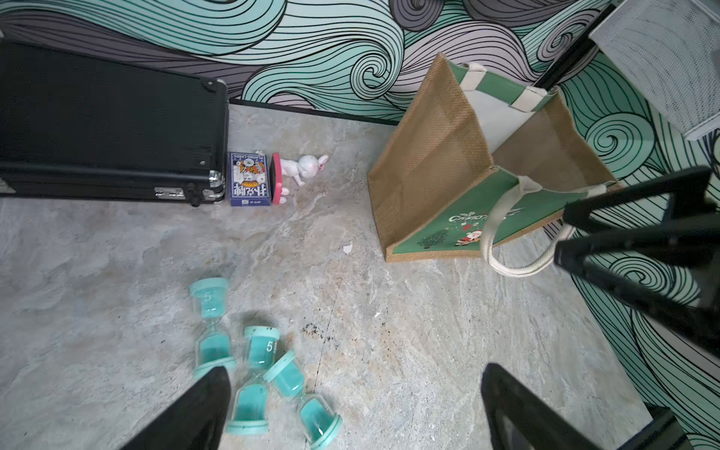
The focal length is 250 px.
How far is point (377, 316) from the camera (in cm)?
39.6
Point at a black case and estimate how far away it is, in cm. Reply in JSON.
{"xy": [111, 130], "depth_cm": 32.4}
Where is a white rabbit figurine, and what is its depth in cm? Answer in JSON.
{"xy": [308, 164], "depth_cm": 43.7}
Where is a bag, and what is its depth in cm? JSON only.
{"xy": [451, 195], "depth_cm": 31.8}
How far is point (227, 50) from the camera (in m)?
0.453
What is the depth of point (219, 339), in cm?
30.0
